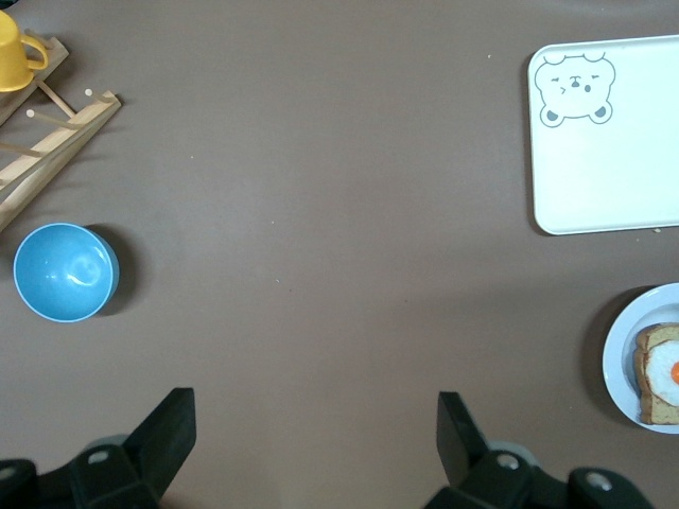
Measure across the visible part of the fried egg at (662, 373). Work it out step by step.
Real size ≈ 7.7 cm
Opposite edges: (662, 343), (662, 399)
Size in pixels = 399 − 343 = 56 px
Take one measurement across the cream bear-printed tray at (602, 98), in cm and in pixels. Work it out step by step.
Real size ≈ 26.8 cm
Opposite edges: (602, 41), (610, 229)
Size in pixels = √((610 − 602)² + (229 − 41)²) = 188 px
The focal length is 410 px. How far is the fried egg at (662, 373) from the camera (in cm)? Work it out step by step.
Distance from the camera = focal length × real size / size in pixels = 410 × 7.7 / 56 = 56.4 cm
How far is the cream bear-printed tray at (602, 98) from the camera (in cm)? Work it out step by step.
Distance from the camera = focal length × real size / size in pixels = 410 × 26.8 / 188 = 58.4 cm
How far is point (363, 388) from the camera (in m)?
0.615
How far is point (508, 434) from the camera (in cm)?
62.0
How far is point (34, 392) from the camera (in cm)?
61.3
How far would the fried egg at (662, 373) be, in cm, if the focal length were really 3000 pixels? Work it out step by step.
Distance from the camera = focal length × real size / size in pixels = 3000 × 7.7 / 56 = 412.5 cm
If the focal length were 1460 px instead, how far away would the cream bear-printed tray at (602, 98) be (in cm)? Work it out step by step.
Distance from the camera = focal length × real size / size in pixels = 1460 × 26.8 / 188 = 208.1 cm
